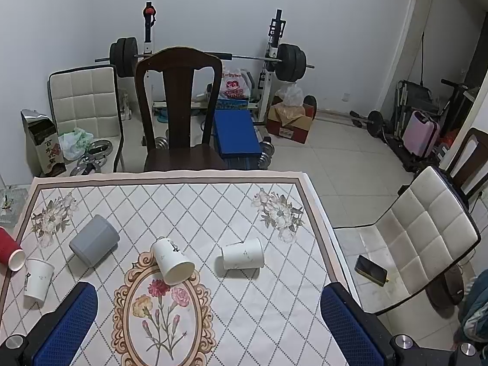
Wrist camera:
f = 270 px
If the grey plastic tumbler had been mistakenly moved to exactly where the red ribbed paper cup at (x=2, y=246) is, which way would it need to go back in the image, left or right?
=> Right.
Pushing the red ribbed paper cup at (x=2, y=246) over toward the grey plastic tumbler: right or left, camera view?
=> Right.
